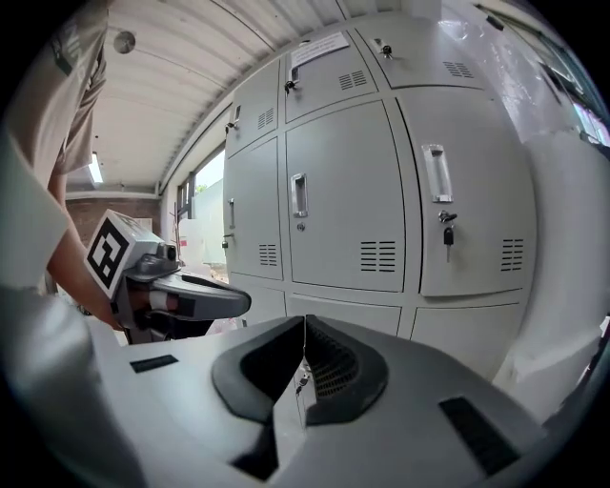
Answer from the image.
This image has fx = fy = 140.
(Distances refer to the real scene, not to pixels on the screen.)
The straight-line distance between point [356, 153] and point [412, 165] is 0.113 metres.
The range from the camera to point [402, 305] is 0.244 metres.
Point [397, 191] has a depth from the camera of 0.237 metres.
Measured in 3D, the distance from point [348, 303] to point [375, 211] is 0.204 metres.
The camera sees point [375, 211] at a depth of 0.262 metres.
